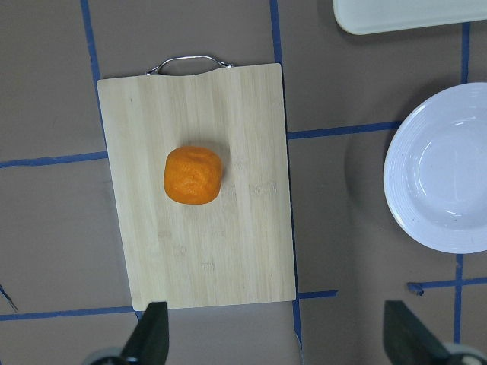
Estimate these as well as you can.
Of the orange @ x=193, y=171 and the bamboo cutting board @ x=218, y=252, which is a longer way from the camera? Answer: The bamboo cutting board sits farther back.
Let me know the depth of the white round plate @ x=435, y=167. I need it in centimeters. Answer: 47.2 centimeters or so.
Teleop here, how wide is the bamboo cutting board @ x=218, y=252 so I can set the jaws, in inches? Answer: Looks like 9.4 inches.
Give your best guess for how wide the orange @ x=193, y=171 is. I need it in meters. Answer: About 0.069 meters across.
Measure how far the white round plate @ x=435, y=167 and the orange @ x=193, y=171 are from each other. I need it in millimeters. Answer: My estimate is 321 millimeters.
